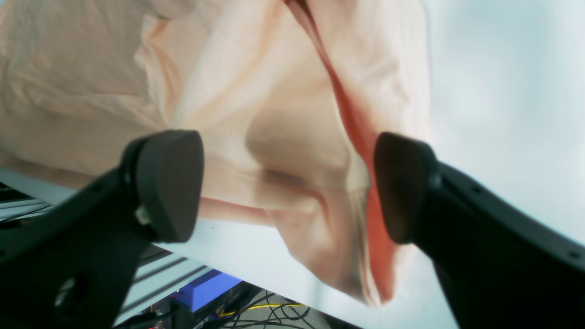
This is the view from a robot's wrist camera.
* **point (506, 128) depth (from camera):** 13.9 cm
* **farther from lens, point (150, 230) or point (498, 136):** point (498, 136)
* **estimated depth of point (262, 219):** 20.1 cm
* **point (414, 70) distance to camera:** 14.7 cm
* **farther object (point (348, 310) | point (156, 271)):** point (156, 271)
